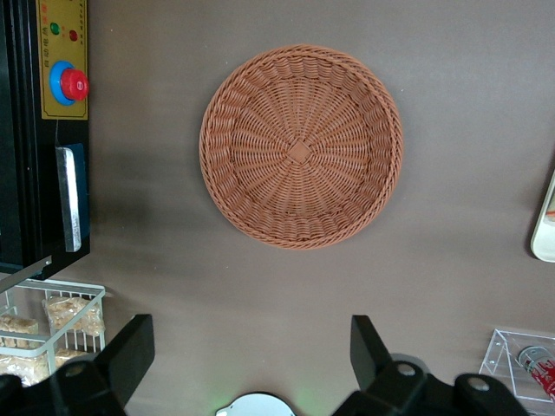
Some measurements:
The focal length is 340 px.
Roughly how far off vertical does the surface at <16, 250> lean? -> 84 deg
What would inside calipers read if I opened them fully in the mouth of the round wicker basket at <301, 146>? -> 11 inches
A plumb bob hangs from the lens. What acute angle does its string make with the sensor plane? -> 73 deg
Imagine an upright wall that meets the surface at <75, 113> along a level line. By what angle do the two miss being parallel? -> 4 deg
